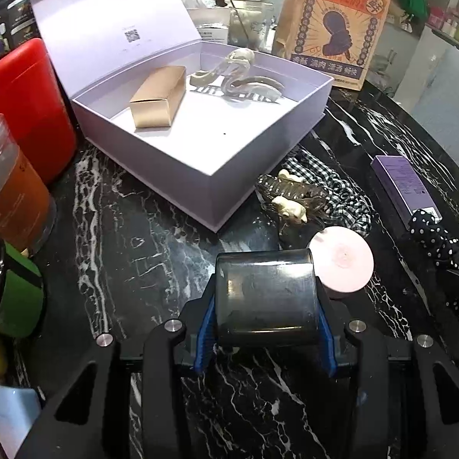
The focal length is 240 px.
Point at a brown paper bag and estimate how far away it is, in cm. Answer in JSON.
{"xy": [334, 25], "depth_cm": 25.4}
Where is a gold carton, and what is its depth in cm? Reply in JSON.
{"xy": [158, 96], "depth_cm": 20.3}
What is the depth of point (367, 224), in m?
0.173
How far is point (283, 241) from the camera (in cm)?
17.5
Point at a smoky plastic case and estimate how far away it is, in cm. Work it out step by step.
Location: (265, 297)
Endpoints: (215, 301), (317, 296)
Apparent size = sqrt((317 - 215)^2 + (301 - 296)^2) = 102 px
Physical size ≈ 4.2 cm
Depth = focal length * physical size / apparent size = 240 * 4.2 / 102 = 9.9 cm
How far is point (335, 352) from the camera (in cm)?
6.8
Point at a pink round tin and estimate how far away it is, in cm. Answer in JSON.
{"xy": [343, 259], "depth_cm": 15.1}
